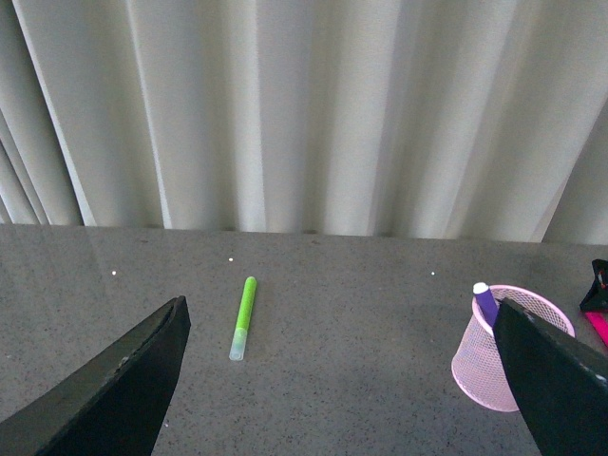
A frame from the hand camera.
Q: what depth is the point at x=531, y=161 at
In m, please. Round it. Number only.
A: 0.59
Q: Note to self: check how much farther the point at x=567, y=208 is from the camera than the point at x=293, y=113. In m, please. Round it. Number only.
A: 0.11
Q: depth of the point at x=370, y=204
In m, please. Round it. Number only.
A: 0.62
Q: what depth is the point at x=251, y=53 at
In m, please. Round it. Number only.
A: 0.49
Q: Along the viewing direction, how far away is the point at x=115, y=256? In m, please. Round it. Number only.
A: 0.58
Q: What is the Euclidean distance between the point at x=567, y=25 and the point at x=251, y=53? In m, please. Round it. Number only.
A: 0.42
